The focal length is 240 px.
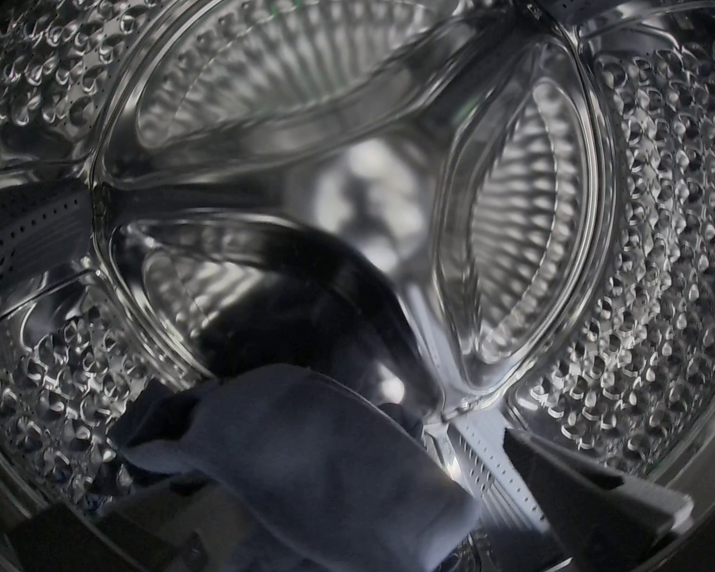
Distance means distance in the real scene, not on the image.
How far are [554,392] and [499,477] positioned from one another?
113 millimetres

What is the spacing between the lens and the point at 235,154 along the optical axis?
157 millimetres

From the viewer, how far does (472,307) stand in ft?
0.691

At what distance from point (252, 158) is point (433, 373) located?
0.252 m

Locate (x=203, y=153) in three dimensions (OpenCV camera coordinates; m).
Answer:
(-0.116, -0.099, 0.157)

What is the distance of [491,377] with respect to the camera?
24.2 cm

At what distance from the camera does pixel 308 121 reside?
14.7cm

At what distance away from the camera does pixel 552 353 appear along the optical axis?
207 millimetres

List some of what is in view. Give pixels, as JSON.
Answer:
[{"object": "blue-grey cloth", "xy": [251, 429]}, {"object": "dimpled steel drum", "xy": [692, 186]}]

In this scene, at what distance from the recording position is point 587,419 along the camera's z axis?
0.143 meters

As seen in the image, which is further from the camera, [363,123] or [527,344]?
[527,344]

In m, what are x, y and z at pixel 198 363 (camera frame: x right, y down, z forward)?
(-0.172, 0.078, 0.231)

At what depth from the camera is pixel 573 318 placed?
0.198 meters

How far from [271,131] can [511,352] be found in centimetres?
30.9

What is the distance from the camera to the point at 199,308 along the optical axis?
0.225 meters

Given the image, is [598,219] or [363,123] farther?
[598,219]

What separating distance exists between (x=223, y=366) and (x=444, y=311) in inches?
9.14
